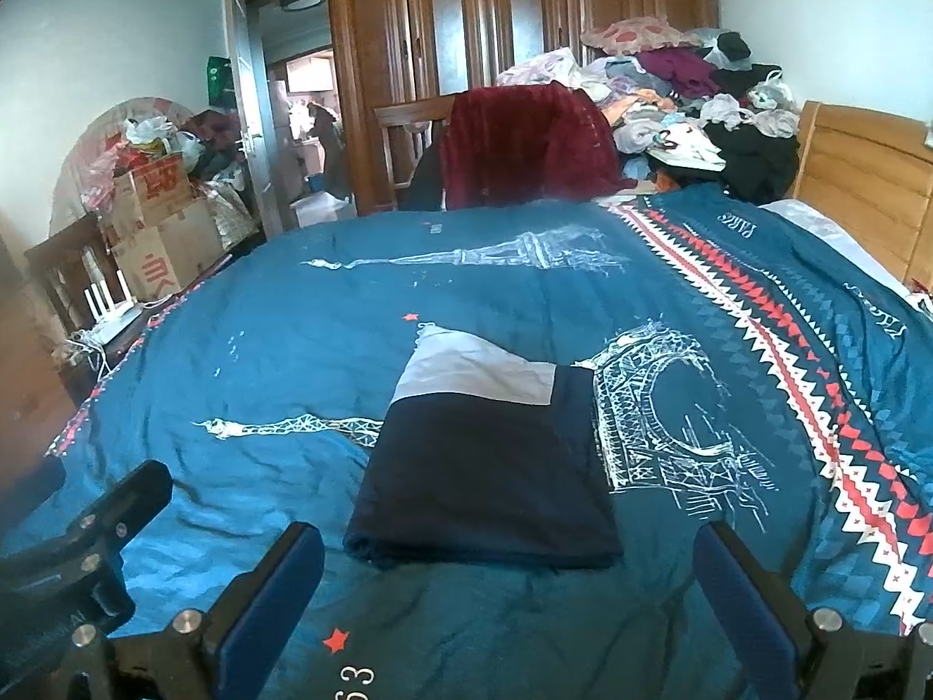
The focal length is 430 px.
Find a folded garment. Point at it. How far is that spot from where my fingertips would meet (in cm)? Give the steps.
Where the fingertips would meet: at (508, 531), depth ≈ 12.9 cm
Folded garment: at (484, 483), depth ≈ 43.1 cm
Forward = object depth − fingertip depth = 43.1 − 12.9 = 30.2 cm
Right of the fingertips ≈ -2.2 cm
Down from the fingertips ≈ 3.6 cm
Straight-line distance = √(forward² + right² + down²) = √(30.2² + (-2.2)² + 3.6²) = 30.5 cm
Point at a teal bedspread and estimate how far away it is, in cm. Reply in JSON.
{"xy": [441, 666], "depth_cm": 30.5}
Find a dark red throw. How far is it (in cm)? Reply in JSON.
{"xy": [526, 145], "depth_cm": 138.4}
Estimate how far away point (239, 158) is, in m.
1.76
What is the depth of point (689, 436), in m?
0.48
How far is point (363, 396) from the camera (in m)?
0.58
